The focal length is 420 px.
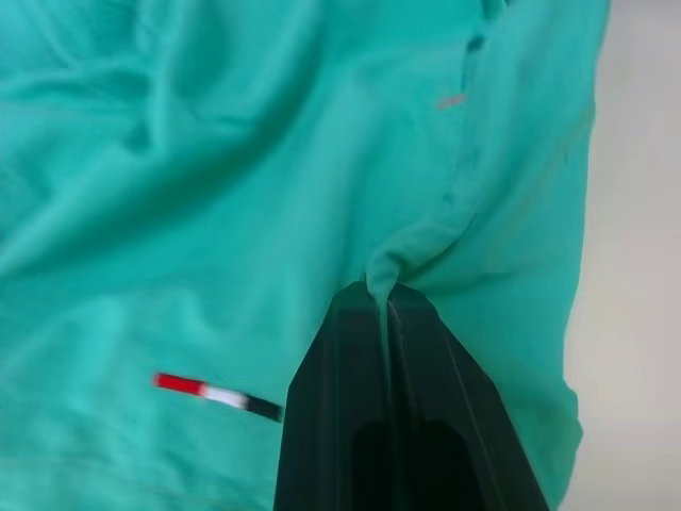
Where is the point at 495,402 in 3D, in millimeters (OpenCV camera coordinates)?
(23, 22, 63)

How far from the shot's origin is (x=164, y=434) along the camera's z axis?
0.107 metres

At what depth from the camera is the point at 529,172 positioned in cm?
9.9

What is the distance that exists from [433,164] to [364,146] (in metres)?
0.018

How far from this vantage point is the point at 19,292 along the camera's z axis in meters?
0.121

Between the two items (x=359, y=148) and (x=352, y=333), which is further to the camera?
(x=359, y=148)

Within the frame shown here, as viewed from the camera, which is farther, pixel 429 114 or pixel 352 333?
pixel 429 114

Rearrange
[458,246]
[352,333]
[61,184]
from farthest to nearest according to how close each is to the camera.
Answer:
[61,184]
[458,246]
[352,333]

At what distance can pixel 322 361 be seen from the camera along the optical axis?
68 mm

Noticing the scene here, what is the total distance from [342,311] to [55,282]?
0.095m

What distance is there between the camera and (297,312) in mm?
100

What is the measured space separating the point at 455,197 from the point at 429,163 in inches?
0.49

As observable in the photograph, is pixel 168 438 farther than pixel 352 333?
Yes

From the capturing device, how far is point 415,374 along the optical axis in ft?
0.211

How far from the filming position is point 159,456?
106 mm

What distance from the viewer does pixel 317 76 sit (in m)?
0.119

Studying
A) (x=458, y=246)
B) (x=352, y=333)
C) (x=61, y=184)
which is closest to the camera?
(x=352, y=333)

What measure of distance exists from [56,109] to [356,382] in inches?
5.31

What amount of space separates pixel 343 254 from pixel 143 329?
5.9 centimetres

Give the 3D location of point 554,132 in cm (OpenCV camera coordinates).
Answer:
(5.2, -3.0, 10.1)

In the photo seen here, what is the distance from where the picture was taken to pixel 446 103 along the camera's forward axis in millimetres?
106

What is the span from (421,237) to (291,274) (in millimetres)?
33

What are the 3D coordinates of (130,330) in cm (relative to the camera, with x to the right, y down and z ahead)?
(-5.8, 2.0, 11.4)
